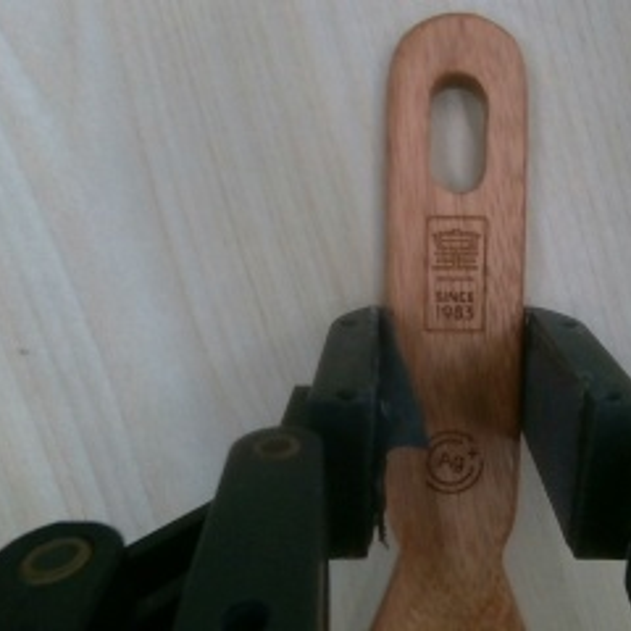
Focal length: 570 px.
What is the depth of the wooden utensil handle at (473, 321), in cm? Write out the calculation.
Real span ≈ 2.1 cm
Edges: (392, 321), (521, 322)
Span in pixels = √((521 - 392)² + (322 - 321)²) = 129 px
Distance = focal length × real span / span in pixels = 570 × 2.1 / 129 = 9.3 cm
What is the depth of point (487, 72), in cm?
8.7
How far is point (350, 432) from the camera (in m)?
0.073
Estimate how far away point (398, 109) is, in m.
0.088
